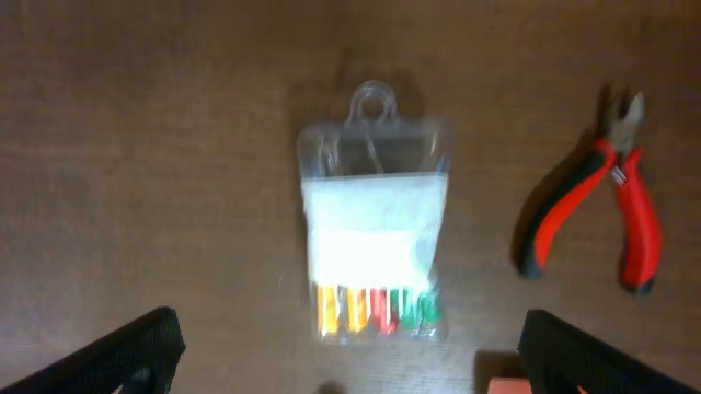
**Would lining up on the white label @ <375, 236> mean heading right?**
Yep.

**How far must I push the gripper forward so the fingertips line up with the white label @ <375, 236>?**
0.066 m.

